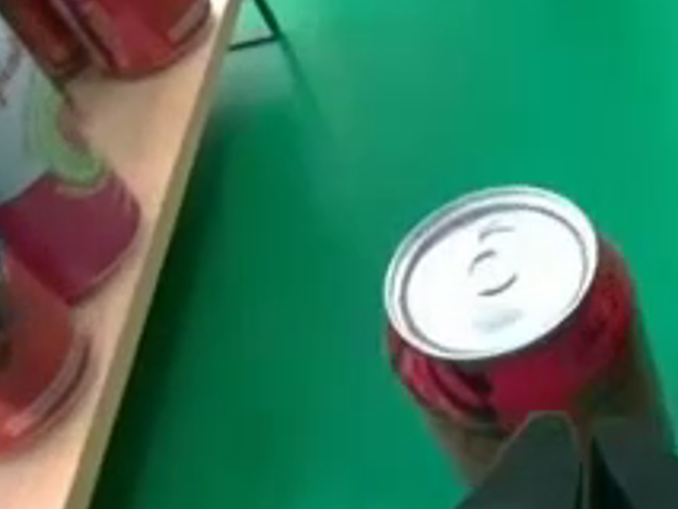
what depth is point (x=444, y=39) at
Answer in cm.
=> 53
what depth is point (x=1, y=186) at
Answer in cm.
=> 38
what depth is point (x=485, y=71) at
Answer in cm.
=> 50
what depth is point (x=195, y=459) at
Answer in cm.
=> 41
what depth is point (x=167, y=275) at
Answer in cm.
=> 49
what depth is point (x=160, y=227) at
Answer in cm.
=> 44
